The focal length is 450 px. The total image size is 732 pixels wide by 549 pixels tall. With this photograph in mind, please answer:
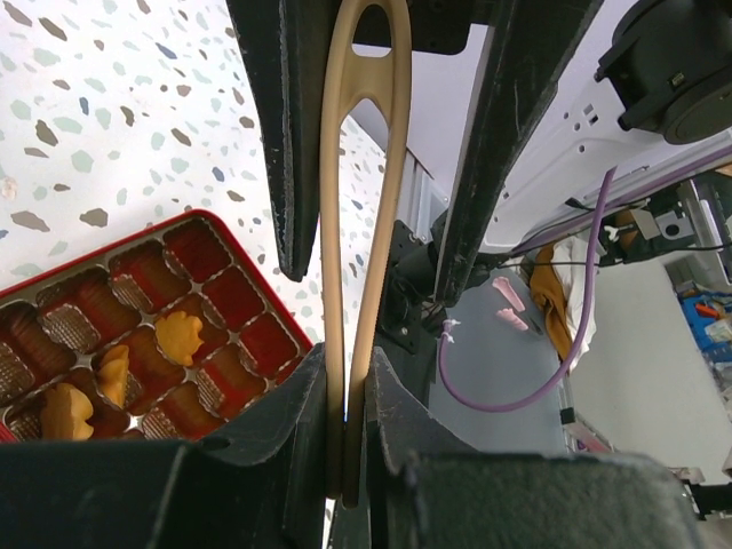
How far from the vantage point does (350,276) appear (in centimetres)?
52.6

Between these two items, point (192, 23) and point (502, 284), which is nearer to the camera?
point (192, 23)

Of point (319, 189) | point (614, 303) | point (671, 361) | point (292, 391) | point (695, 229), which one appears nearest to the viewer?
point (292, 391)

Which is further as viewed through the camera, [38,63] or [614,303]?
[614,303]

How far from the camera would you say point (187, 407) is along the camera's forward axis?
285mm

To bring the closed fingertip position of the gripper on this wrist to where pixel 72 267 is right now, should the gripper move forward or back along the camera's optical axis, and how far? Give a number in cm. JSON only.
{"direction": "forward", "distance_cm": 9.5}

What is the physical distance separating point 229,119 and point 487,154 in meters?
0.440

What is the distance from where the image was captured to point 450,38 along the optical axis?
13.4 cm

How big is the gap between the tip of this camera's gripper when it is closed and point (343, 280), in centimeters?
36.7

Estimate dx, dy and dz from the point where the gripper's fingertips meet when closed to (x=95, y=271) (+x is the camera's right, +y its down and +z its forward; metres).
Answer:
(-0.155, -0.028, 0.112)

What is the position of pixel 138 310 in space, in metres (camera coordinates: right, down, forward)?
(-0.142, 0.020, 0.268)

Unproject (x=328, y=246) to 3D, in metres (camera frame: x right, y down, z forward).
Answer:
(-0.012, -0.008, 0.119)

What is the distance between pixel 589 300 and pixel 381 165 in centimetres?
38.6

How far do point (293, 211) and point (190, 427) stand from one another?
9.47 inches

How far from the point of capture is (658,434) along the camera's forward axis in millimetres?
2225

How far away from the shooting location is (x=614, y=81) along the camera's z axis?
1.087ft

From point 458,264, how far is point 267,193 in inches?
15.56

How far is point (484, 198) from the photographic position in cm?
10.1

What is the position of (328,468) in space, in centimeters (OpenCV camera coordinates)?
(-1.1, 4.7, 11.1)

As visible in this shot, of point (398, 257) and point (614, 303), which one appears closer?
point (398, 257)

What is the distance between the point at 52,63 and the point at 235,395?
293 mm

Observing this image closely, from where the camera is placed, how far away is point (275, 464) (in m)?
0.054

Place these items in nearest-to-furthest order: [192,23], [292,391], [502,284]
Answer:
1. [292,391]
2. [192,23]
3. [502,284]

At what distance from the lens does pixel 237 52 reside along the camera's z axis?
1.741ft

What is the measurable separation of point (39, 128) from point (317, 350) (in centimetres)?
31.6

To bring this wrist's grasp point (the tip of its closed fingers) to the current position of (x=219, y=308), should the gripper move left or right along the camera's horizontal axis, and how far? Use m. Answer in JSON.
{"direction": "left", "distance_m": 0.104}

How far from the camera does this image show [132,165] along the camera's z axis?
14.18 inches
